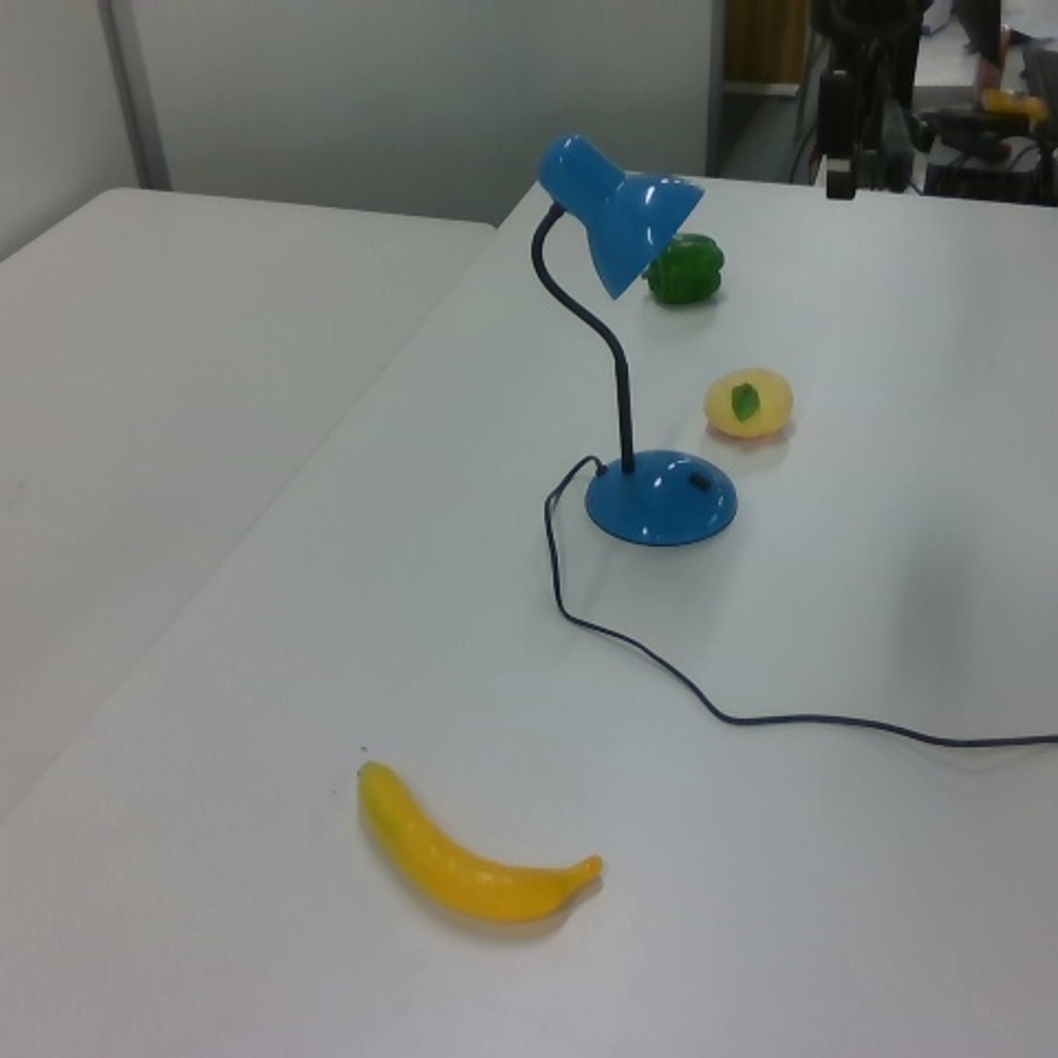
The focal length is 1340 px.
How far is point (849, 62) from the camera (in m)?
0.965
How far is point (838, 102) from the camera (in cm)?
95.2
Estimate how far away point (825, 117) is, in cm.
95.9
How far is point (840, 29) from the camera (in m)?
0.952
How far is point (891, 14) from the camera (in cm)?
94.0
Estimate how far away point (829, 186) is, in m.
1.007
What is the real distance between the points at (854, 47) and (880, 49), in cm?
5.2
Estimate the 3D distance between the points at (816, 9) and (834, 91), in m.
0.065
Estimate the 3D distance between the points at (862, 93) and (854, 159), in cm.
4.7
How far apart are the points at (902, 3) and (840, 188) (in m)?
0.133
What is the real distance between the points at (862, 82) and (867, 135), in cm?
10.8
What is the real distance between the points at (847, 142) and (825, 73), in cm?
5.0
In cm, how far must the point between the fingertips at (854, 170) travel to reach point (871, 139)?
4.3
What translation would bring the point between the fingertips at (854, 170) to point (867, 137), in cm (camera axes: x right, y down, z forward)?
1.6, -3.3, 2.4
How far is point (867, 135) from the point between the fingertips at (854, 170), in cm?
4.4
